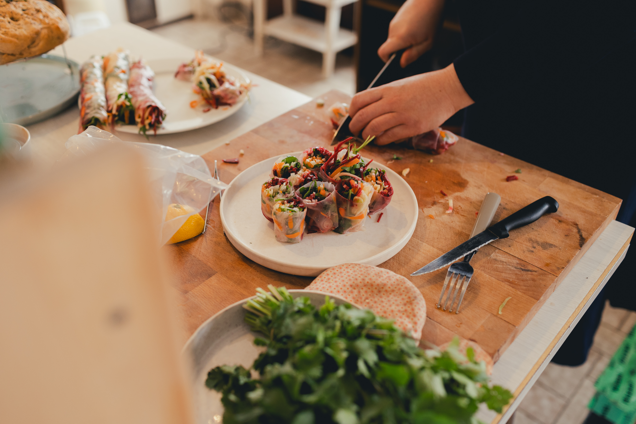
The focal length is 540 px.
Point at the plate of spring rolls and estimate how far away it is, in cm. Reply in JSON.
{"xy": [319, 210], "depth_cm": 70.5}
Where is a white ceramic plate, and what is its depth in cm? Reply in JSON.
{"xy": [314, 245], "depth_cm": 72.0}
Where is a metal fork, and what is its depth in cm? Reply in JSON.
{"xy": [464, 267], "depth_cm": 67.0}
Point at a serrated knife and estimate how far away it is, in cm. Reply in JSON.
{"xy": [493, 232], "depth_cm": 72.4}
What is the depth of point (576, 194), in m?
0.828
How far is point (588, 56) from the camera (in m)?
0.790
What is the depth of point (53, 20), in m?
0.917
